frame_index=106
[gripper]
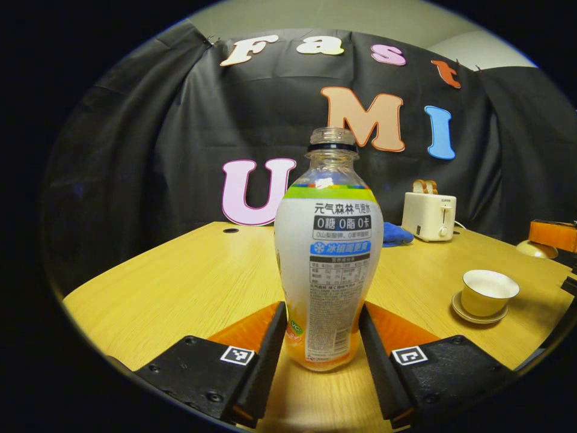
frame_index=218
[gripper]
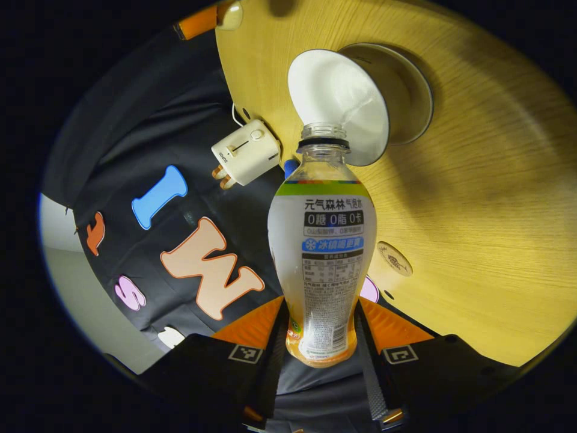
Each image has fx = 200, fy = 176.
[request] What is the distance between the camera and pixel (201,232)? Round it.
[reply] 28 inches
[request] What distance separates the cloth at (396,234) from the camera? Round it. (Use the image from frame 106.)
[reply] 18 inches
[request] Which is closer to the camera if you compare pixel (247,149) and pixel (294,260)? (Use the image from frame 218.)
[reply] Pixel (294,260)
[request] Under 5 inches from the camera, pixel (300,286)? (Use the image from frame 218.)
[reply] Yes
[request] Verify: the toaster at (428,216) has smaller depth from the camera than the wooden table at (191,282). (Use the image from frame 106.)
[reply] No
